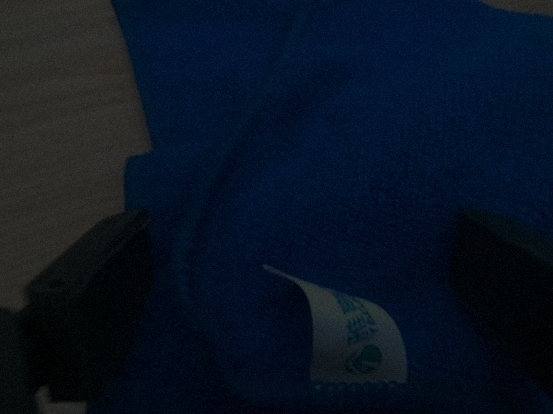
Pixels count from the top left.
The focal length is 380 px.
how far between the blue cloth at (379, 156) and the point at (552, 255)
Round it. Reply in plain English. approx 5 cm
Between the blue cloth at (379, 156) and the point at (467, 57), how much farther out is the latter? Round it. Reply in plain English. The point at (467, 57) sits 2 cm further back.
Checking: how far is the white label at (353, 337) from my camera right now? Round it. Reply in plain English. Somewhere near 8 cm.
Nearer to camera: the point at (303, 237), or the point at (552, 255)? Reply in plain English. The nearer one is the point at (552, 255).
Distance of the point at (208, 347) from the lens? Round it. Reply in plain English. Its depth is about 9 cm.
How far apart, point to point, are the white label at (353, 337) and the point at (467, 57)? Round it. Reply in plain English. 10 cm
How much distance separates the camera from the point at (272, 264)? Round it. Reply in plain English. Looks like 9 cm.
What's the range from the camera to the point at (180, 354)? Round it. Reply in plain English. Somewhere near 9 cm.
